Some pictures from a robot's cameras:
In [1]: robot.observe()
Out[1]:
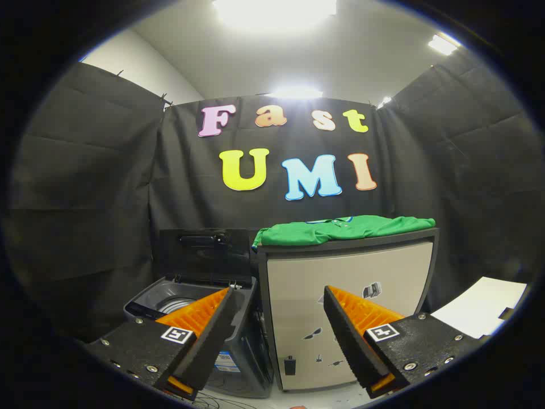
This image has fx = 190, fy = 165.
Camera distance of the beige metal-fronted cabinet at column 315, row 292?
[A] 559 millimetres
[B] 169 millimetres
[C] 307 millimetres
C
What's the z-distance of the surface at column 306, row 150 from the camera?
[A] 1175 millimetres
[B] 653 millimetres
A
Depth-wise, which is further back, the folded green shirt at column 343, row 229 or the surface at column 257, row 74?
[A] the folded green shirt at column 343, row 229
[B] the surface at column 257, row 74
B
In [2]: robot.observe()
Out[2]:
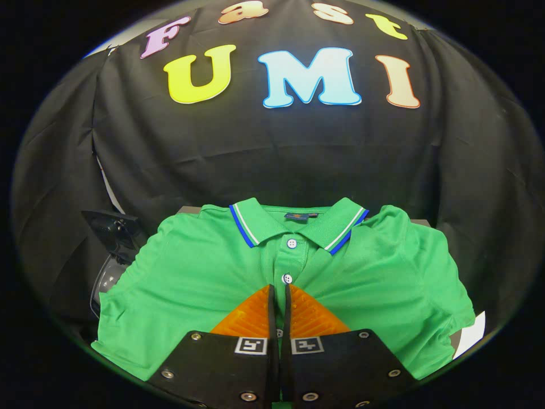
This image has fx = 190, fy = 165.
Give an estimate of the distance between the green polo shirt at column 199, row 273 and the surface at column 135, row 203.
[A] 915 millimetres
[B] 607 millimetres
A
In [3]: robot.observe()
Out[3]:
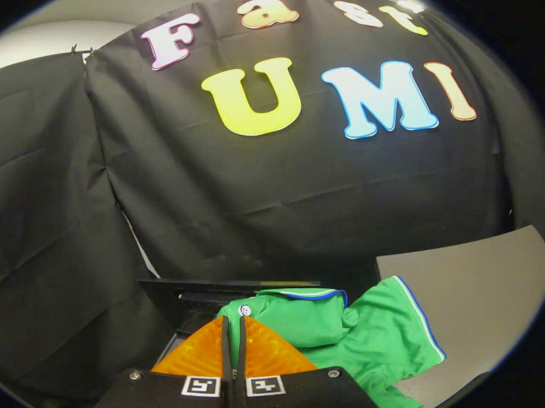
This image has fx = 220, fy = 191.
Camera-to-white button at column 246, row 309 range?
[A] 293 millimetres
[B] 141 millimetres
B
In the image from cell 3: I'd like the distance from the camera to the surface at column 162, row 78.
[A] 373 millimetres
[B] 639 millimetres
B
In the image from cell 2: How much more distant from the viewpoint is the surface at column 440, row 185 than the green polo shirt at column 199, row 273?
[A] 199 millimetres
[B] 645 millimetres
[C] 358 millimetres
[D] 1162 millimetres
C
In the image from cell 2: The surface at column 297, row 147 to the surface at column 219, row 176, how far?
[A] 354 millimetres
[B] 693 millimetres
A
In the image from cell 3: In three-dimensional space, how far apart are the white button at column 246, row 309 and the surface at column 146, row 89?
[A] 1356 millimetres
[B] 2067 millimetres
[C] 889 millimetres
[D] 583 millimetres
C
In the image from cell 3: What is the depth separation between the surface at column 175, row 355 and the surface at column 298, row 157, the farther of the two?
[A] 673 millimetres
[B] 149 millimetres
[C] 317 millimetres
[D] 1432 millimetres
A
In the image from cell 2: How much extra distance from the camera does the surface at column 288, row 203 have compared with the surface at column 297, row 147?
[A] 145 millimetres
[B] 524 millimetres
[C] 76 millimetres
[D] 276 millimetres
A
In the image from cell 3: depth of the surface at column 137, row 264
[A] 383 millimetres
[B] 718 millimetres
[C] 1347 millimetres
B
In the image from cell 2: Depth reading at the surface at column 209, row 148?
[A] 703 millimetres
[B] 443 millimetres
A
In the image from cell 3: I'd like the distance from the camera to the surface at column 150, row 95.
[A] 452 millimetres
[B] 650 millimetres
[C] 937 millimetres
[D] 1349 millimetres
B
